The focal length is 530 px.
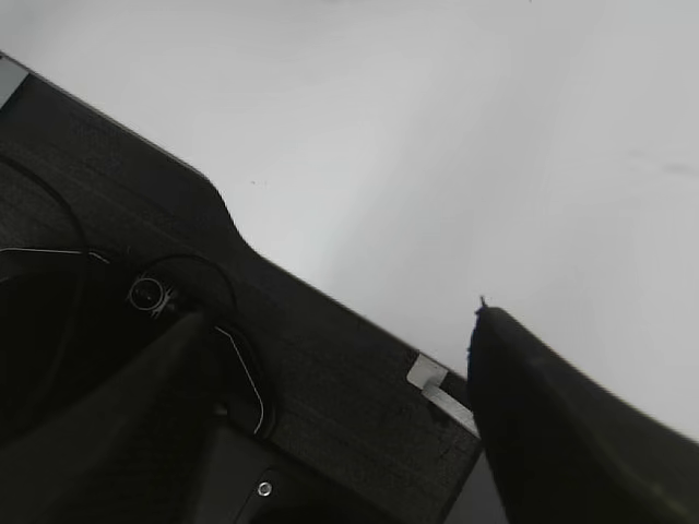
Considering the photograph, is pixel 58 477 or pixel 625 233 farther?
pixel 625 233

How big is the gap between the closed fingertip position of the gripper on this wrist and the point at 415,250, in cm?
19.9

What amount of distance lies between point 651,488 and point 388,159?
0.905ft

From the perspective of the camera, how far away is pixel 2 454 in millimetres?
70

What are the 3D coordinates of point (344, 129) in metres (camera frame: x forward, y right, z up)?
(0.327, -0.004, 0.069)

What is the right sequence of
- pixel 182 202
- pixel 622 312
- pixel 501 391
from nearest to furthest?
pixel 501 391
pixel 622 312
pixel 182 202

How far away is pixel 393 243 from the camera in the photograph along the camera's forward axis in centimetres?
31.5

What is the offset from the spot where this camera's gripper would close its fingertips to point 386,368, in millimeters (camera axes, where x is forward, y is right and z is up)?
(860, 64, -206)

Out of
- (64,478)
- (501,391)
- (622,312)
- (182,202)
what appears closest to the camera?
(64,478)

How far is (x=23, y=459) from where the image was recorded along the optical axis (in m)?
0.068

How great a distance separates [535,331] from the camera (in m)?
0.309

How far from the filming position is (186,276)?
0.998 m

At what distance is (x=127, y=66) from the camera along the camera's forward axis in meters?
0.328

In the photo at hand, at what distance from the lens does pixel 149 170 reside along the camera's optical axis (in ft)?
3.382

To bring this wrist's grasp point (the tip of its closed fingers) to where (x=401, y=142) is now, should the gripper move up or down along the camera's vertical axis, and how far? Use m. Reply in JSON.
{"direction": "up", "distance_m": 0.086}

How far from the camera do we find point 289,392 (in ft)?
3.169

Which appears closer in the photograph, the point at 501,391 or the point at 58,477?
the point at 58,477

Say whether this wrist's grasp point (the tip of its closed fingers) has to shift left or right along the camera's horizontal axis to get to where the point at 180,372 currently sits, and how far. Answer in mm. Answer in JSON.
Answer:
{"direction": "left", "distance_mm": 29}

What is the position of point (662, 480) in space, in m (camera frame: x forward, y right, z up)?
(0.062, 0.035, -0.027)

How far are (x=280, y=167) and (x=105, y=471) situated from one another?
26.5cm

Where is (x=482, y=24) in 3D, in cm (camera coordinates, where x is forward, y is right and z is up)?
(34.2, 8.2, 13.8)

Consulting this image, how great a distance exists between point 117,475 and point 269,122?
0.906ft

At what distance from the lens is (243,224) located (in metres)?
0.314

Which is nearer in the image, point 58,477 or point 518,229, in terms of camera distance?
point 58,477

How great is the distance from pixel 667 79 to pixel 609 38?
1.73 inches

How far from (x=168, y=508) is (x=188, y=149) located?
259mm

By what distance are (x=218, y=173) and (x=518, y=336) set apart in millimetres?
250
